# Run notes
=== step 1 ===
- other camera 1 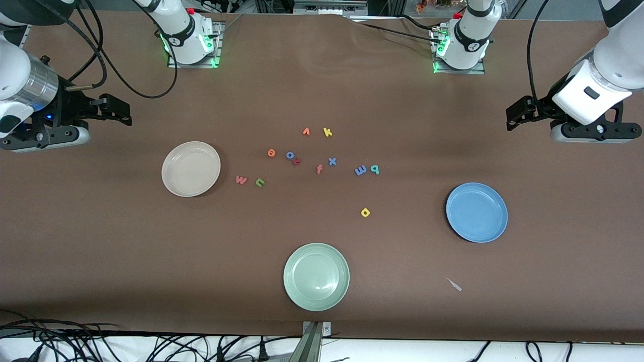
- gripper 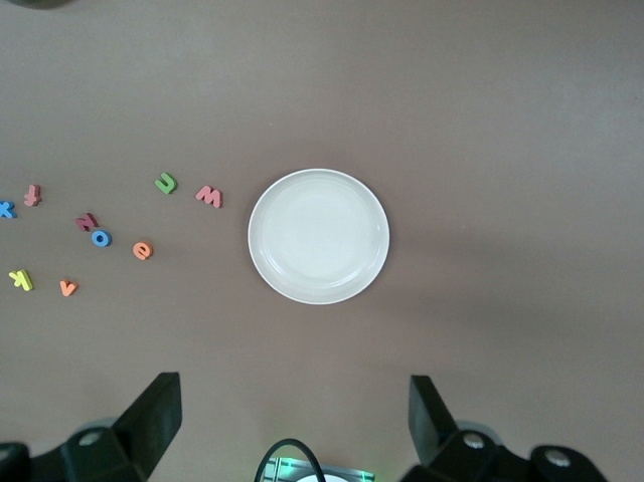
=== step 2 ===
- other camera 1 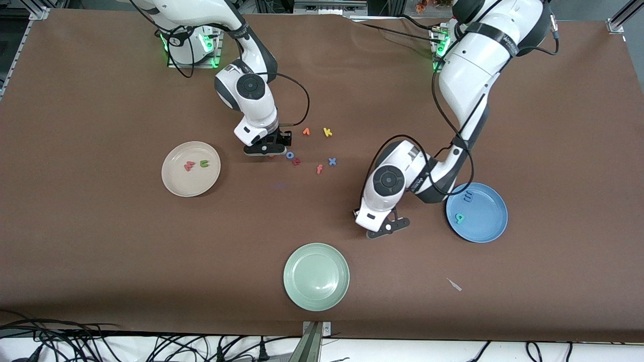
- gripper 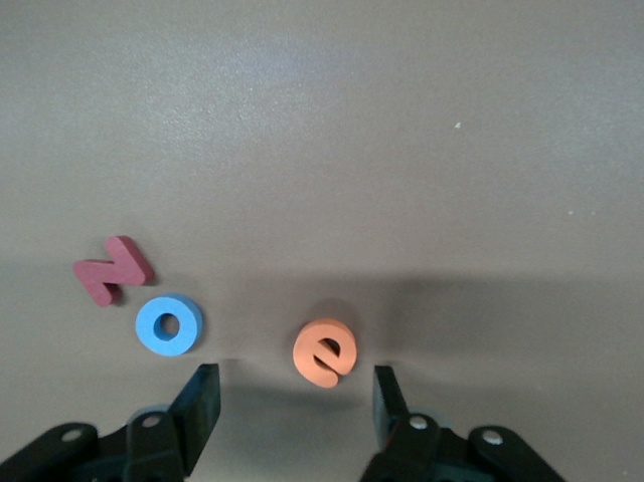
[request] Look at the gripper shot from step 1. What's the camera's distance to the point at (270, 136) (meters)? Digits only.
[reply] 0.536
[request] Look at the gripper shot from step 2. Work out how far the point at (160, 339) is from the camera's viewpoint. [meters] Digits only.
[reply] 0.158
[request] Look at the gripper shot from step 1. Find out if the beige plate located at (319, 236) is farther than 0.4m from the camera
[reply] Yep.
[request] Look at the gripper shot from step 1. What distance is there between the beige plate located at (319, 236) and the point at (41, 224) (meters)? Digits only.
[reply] 0.424
